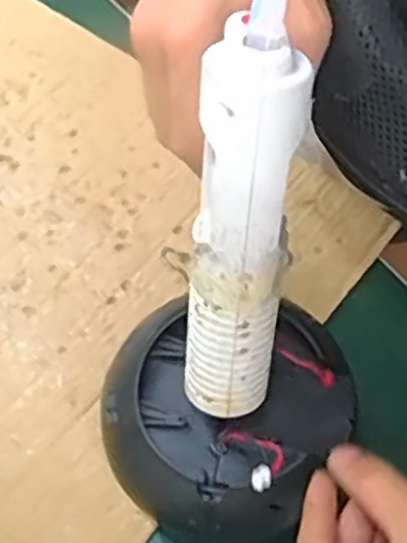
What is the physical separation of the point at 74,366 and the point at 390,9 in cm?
27.8

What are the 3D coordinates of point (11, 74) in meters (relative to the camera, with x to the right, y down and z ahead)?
(-0.143, -0.147, 0.594)

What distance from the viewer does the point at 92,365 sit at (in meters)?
0.480

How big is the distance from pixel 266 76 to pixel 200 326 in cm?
11.4

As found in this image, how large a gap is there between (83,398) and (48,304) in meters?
0.069

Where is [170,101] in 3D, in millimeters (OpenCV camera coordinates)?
(-13, -70, 320)

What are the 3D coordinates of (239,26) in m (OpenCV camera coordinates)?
(0.013, -0.086, 0.272)

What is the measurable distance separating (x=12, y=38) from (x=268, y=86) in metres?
0.412

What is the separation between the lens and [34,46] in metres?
0.605

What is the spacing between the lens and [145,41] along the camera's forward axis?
0.319 meters

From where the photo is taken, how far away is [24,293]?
1.654 ft

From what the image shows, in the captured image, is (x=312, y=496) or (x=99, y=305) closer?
(x=312, y=496)

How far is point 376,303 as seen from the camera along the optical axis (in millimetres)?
486

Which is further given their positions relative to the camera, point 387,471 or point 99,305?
point 99,305

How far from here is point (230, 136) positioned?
26.6 cm

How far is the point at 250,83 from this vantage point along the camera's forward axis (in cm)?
25.6

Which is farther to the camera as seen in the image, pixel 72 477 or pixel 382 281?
pixel 382 281

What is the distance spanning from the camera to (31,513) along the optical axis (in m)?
0.434

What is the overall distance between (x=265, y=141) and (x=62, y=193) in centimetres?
29.6

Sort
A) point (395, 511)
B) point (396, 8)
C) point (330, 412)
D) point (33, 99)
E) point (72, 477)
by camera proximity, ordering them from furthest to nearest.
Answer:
point (33, 99) > point (72, 477) > point (330, 412) > point (396, 8) > point (395, 511)

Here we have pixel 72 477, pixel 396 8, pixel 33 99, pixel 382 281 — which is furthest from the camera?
pixel 33 99

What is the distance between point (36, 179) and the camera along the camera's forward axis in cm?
54.6

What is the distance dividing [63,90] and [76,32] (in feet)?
0.188
